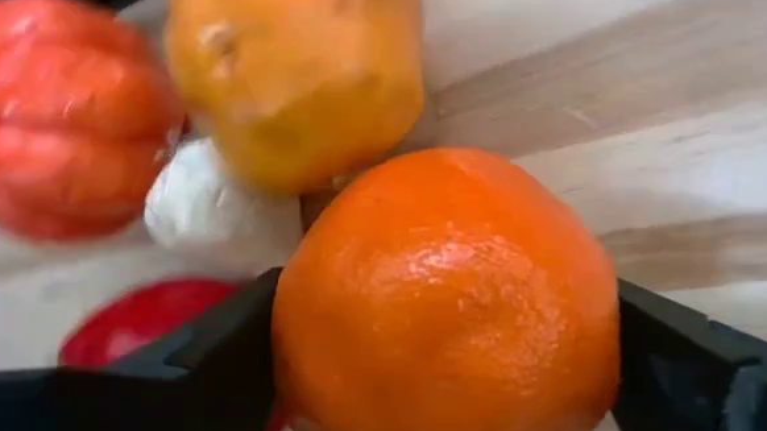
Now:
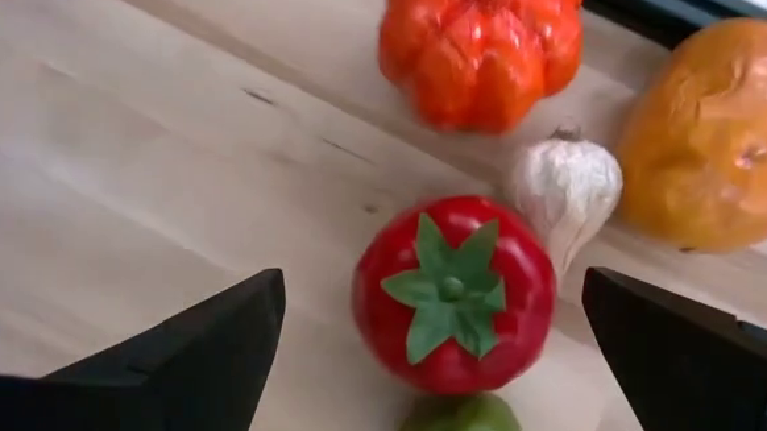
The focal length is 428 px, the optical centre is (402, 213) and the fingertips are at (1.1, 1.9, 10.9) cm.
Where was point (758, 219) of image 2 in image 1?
[300, 109]
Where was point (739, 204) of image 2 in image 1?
[264, 115]
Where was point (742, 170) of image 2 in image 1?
[230, 77]
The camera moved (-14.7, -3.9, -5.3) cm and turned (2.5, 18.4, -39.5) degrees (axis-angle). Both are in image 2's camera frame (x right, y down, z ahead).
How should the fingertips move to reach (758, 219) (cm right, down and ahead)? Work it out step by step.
In image 1: (300, 109)
Lens distortion: small
Without the rotation = (300, 109) rotated by (-2.5, -18.4, 39.5) degrees = (249, 25)
Shift in x = 249 − 758 = -509 px
Pixels from centre = 249 − 402 = -153 px
Depth = (focal length × move right − pixels from centre × move ahead) ÷ shift = (428 × (-14.7) − (-153) × (-5.3)) ÷ (-509) = (-6291.6 − 810.9) ÷ (-509) = -7102.5 ÷ (-509) = 14.0 cm
Right of the camera = (x − centre x) × depth ÷ focal length = (758 − 402) × 14.0 ÷ 428 = 11.6 cm
Down from the camera = (y − centre y) × depth ÷ focal length = (219 − 213) × 14.0 ÷ 428 = 0.2 cm
From the fingertips = (right, down, depth) − fingertips = (11.6, 0.2, 14.0) − (1.1, 1.9, 10.9) = (10.5, -1.7, 3.1) cm
Between the fingers? no
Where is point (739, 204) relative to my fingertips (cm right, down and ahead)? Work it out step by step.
In image 1: (264, 115)
Lens distortion: small
Without the rotation = (264, 115) rotated by (-2.5, -18.4, 39.5) degrees = (212, -1)
Shift in x = 212 − 739 = -527 px
Pixels from centre = 212 − 402 = -190 px
Depth = (focal length × move right − pixels from centre × move ahead) ÷ shift = (428 × (-14.7) − (-190) × (-5.3)) ÷ (-527) = (-6291.6 − 1007) ÷ (-527) = -7298.6 ÷ (-527) = 13.8 cm
Right of the camera ≈ 11.0 cm
Down from the camera ≈ -0.3 cm
From the fingertips = (right, down, depth) − fingertips = (11.0, -0.3, 13.8) − (1.1, 1.9, 10.9) = (9.9, -2.2, 2.9) cm
Between the fingers? no
